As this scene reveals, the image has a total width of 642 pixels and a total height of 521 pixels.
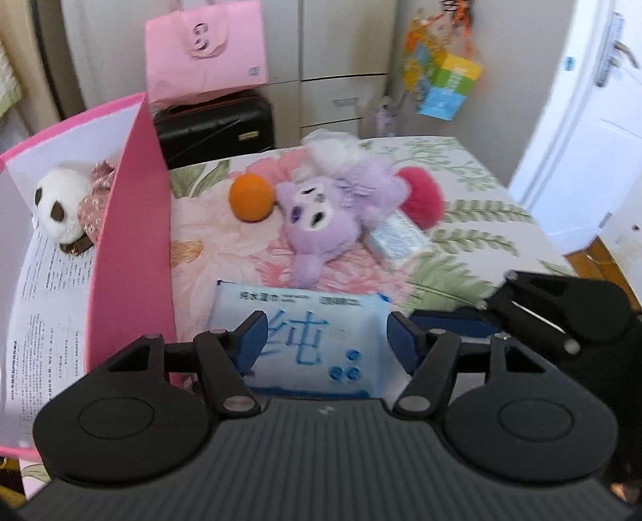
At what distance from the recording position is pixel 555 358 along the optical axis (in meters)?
0.107

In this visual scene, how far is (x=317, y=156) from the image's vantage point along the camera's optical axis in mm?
257

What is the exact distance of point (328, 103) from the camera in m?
0.994

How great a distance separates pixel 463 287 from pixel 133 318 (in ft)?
0.782

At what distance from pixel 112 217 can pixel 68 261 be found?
17.5cm

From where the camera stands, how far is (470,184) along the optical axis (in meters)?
0.329

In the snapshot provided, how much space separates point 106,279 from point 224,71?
72.0cm

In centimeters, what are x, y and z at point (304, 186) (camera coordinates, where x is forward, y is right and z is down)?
(24.8, -1.6, -5.1)

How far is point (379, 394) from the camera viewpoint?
162mm

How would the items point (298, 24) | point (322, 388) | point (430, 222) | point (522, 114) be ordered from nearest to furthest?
point (322, 388)
point (430, 222)
point (522, 114)
point (298, 24)

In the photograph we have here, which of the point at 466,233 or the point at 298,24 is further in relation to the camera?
the point at 298,24

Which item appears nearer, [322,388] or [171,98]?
[322,388]

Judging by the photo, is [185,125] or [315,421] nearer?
[315,421]

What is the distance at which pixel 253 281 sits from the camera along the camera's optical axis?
22.7 cm

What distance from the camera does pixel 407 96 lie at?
918mm

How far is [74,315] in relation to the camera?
18.4cm

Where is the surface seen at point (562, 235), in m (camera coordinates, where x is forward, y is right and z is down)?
(0.923, 0.953, -0.050)

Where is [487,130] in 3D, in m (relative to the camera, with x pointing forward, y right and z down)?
(0.639, 0.414, -0.297)

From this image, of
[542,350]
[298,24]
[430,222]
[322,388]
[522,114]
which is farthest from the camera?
[298,24]

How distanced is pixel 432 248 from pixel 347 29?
0.909m

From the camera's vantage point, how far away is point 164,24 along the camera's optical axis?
20.65 inches

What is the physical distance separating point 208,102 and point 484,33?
29.60 inches

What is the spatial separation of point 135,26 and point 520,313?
3.193 ft
